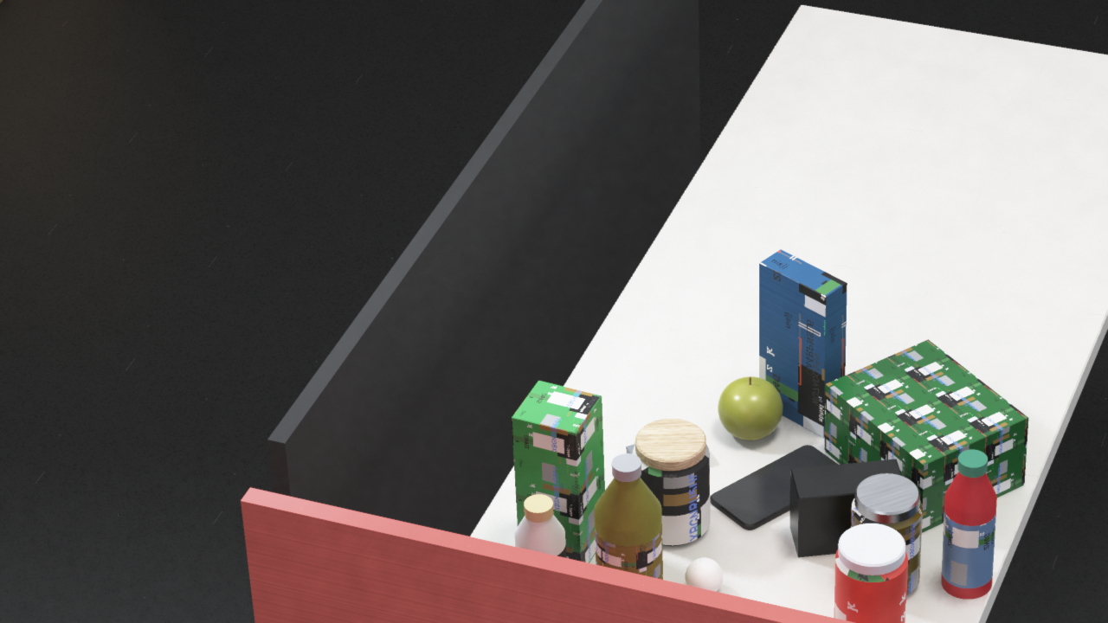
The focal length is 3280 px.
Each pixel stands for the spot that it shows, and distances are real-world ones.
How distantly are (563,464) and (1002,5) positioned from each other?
2792 mm

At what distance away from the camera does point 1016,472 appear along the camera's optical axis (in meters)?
3.559

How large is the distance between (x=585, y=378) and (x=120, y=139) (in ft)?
7.020

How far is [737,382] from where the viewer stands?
3640mm

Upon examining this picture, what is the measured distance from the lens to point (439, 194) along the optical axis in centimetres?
554.3

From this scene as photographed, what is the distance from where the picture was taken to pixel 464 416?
3.907 meters

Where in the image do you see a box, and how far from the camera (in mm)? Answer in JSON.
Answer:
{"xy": [924, 423], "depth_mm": 3521}

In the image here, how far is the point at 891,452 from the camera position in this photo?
138.36 inches

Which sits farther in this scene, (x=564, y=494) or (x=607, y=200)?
(x=607, y=200)

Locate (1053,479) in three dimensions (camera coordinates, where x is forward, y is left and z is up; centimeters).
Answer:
(486.9, -74.1, -25.0)

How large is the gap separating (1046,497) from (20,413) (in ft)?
5.185

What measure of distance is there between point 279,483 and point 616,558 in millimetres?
370

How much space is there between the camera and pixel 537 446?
3404mm

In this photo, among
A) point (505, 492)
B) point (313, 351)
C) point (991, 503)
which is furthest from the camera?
point (313, 351)

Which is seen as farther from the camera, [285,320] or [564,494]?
[285,320]

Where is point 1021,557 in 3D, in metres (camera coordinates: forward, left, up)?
(4.729, -0.675, -0.355)

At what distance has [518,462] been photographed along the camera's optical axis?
11.247 feet

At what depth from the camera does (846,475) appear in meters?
3.475
